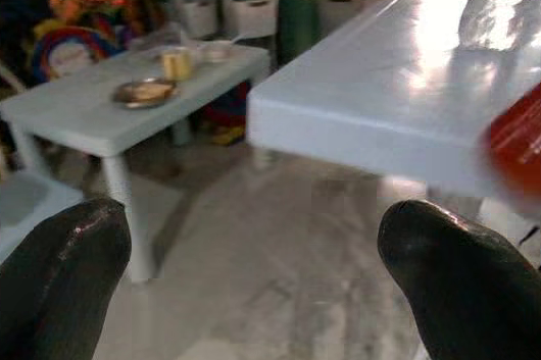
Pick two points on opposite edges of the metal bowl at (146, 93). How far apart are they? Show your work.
True span ≈ 16.4 cm
Opposite edges: (113, 97), (177, 90)
Span in pixels = √((177 - 113)² + (97 - 90)²) = 64 px
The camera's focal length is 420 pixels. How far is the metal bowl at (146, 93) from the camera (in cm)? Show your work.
Distance from the camera = focal length × true span / span in pixels = 420 × 16.4 / 64 = 107.6 cm
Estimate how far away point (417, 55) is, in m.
0.435
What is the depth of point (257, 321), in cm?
105.2
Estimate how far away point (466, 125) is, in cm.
30.2
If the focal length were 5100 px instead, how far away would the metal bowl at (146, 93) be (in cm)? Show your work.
Distance from the camera = focal length × true span / span in pixels = 5100 × 16.4 / 64 = 1306.9 cm
